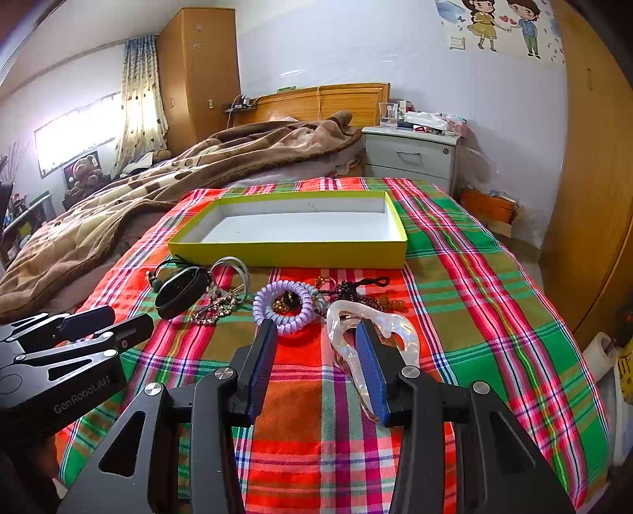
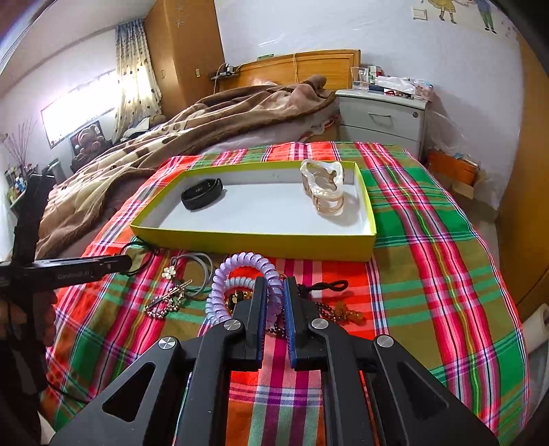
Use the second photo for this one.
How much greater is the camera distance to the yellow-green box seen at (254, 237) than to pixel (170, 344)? By about 4.7 inches.
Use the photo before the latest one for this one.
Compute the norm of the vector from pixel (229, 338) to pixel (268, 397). 2.6 inches
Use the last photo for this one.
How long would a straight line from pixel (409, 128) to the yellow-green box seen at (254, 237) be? Straight line: 32.7 inches.
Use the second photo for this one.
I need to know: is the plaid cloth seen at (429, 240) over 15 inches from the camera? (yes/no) no
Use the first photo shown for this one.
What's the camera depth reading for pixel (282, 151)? 30.7 inches or so.
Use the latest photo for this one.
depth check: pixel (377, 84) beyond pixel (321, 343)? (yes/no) yes
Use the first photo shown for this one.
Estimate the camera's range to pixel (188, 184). 23.5 inches.
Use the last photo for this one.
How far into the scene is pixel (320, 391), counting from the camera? Its depth is about 4.2 inches.
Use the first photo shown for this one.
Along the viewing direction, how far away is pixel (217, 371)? It's roughly 3.0 inches from the lens.
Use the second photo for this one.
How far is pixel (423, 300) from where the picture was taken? It's about 5.5 inches away.
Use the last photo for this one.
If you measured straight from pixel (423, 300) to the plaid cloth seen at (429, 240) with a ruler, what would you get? About 3.0 inches apart.
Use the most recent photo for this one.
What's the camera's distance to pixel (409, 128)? The camera is 25.2 inches from pixel (409, 128).
